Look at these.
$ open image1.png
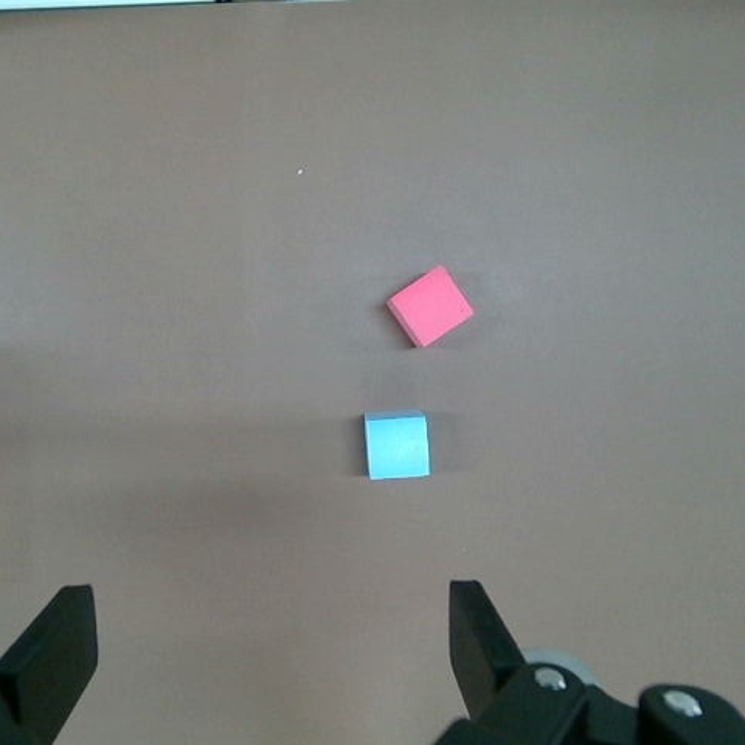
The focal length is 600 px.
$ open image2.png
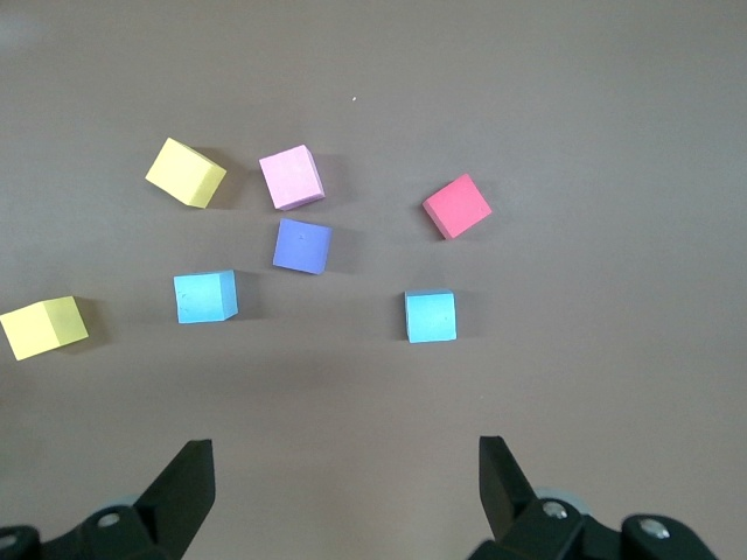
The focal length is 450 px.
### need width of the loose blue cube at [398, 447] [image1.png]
6.3 centimetres.

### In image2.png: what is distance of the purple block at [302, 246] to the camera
56.6 centimetres.

